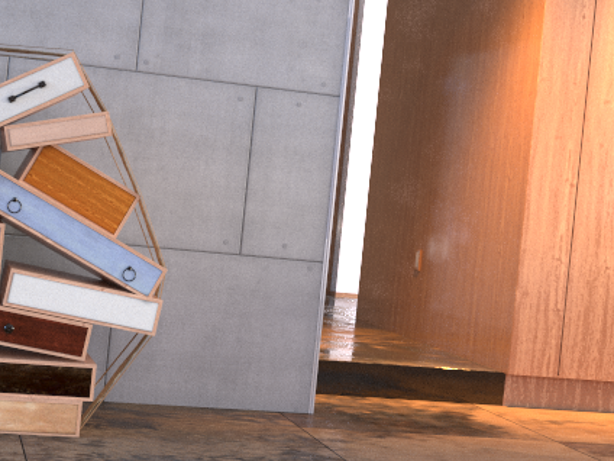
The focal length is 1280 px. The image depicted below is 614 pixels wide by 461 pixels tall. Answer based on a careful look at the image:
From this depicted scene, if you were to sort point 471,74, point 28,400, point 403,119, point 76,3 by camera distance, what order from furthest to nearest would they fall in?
point 403,119 > point 471,74 > point 76,3 > point 28,400

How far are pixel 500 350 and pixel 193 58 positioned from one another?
7.14ft

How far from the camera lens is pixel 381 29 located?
10.4 meters

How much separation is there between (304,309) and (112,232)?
3.87ft

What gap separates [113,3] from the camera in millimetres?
5090

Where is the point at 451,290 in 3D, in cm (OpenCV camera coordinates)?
(77, 32, 692)

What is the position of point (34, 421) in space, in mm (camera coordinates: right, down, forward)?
(-922, 643, 4321)

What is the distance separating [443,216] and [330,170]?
1.87 meters

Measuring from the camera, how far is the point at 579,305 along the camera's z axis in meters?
6.24

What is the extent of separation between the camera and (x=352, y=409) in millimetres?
5611

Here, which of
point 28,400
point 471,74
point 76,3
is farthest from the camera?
point 471,74

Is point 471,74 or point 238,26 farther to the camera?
point 471,74

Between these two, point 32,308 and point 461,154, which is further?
point 461,154

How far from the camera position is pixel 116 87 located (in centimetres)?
511

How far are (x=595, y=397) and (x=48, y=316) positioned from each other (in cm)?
310

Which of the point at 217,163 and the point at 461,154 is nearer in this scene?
the point at 217,163

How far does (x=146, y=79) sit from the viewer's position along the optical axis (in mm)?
5139

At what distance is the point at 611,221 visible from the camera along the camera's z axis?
6.27 metres

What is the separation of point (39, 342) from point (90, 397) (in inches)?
10.2

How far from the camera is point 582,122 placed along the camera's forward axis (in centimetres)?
621

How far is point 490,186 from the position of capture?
655 cm

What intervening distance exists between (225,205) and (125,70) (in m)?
0.68

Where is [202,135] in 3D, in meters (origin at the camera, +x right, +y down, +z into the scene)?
(-0.43, -0.39, 5.21)
